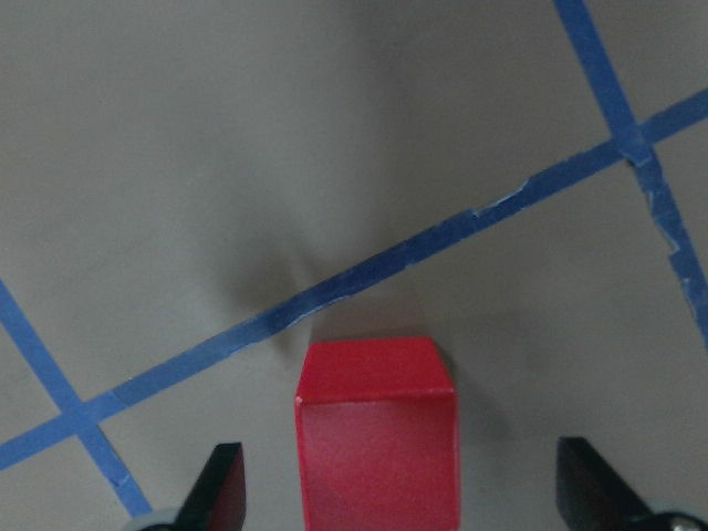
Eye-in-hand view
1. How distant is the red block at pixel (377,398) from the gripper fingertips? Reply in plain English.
Distance from the claw tips to the red block at pixel (377,398) is estimated at 2.1cm.
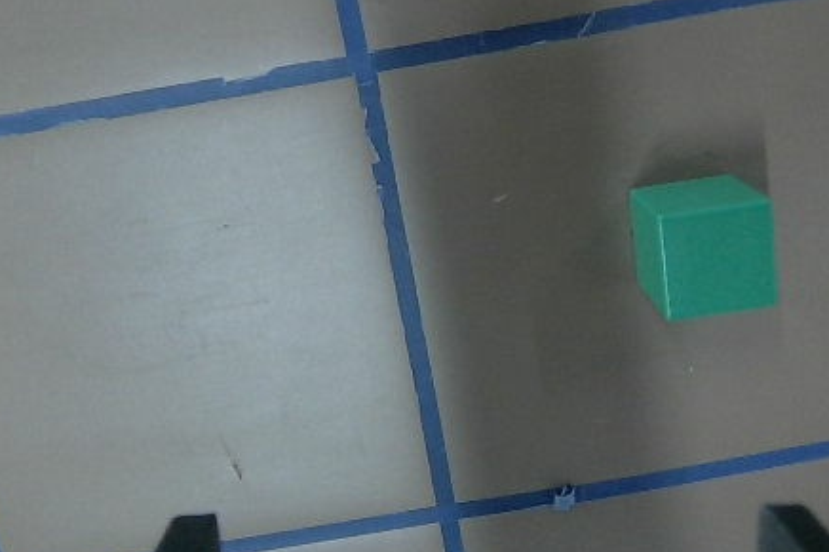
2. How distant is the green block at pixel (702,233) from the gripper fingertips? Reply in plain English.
Distance from the claw tips to the green block at pixel (702,233) is estimated at 23.9cm.
